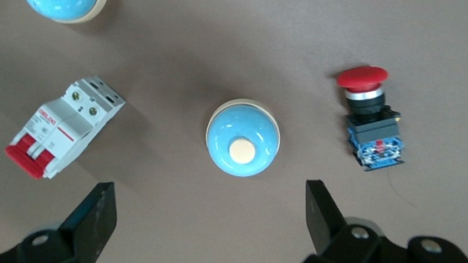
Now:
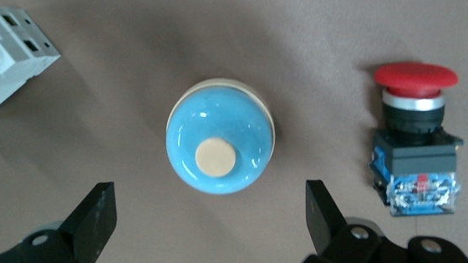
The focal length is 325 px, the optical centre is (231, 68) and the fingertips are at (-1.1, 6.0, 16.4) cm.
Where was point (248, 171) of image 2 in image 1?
[265, 157]
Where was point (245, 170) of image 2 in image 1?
[262, 157]
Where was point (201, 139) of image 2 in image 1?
[231, 142]
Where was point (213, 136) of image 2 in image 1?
[238, 138]
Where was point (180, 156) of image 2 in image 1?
[220, 155]
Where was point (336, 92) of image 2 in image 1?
[315, 95]
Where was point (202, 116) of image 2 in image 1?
[229, 126]
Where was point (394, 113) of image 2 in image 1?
[353, 103]
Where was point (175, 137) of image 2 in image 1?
[213, 143]
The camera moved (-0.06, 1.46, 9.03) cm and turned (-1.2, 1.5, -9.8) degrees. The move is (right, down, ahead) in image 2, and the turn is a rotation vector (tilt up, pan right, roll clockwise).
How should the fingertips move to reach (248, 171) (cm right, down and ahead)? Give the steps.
Match in image 1: (265, 157)
Lens distortion: small
Corrected for the turn = (265, 157) rotated by (1.2, -1.5, 9.8) degrees = (241, 153)
Parallax in y = 153 − 171 = -18 px
Pixels from centre = 153 − 68 = 85 px
Depth = (focal length × move down − pixels from centre × move ahead) / parallax = (325 × 1.46 − 85 × 9.03) / (-18) = (474.5 − 767.55) / (-18) = -293.05 / (-18) = 16.3 cm
Right of the camera = (x − centre x) × depth / focal length = (248 − 231) × 16.3 / 325 = 0.9 cm
Down from the camera = (y − centre y) × depth / focal length = (171 − 68) × 16.3 / 325 = 5.2 cm
Offset = (right, down, depth) − fingertips = (0.9, 5.2, 16.3) − (-1.1, 6.0, 16.4) = (2.0, -0.8, -0.1) cm
Would closing now pinch that exact spot? yes
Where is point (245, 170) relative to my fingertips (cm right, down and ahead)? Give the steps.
Match in image 1: (262, 157)
Lens distortion: small
Corrected for the turn = (262, 157) rotated by (1.2, -1.5, 9.8) degrees = (238, 153)
Parallax in y = 153 − 170 = -17 px
Pixels from centre = 153 − 68 = 85 px
Depth = (focal length × move down − pixels from centre × move ahead) / parallax = (325 × 1.46 − 85 × 9.03) / (-17) = (474.5 − 767.55) / (-17) = -293.05 / (-17) = 17.2 cm
Right of the camera = (x − centre x) × depth / focal length = (245 − 231) × 17.2 / 325 = 0.7 cm
Down from the camera = (y − centre y) × depth / focal length = (170 − 68) × 17.2 / 325 = 5.4 cm
Offset = (right, down, depth) − fingertips = (0.7, 5.4, 17.2) − (-1.1, 6.0, 16.4) = (1.8, -0.6, 0.8) cm
Would closing now pinch that exact spot? maybe
